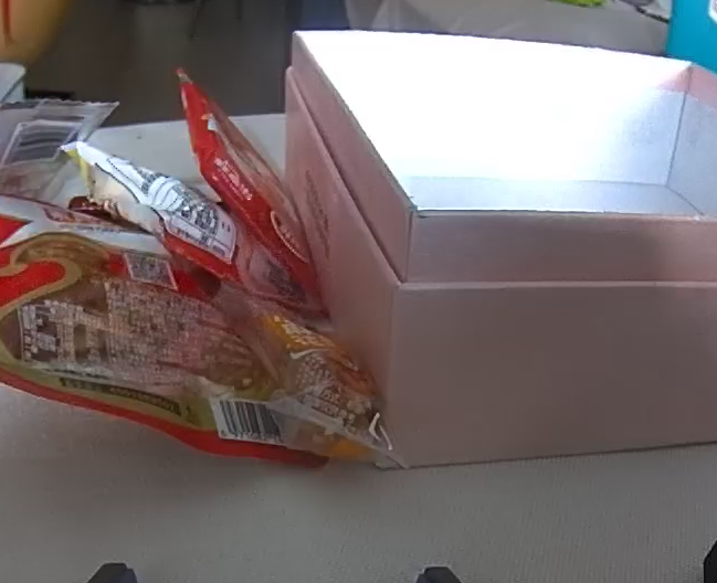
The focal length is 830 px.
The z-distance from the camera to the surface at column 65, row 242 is 210 millimeters.
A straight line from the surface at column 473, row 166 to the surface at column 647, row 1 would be 1524 millimeters long.
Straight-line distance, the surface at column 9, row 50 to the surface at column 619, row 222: 1817 millimeters.
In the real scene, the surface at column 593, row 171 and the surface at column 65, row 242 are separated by 262 millimeters, point to point.
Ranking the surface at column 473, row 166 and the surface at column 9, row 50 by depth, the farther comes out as the surface at column 9, row 50.
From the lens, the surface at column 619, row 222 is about 179 millimeters away.
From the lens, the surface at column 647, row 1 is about 1658 millimeters away.
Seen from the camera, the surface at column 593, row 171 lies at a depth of 386 millimeters.
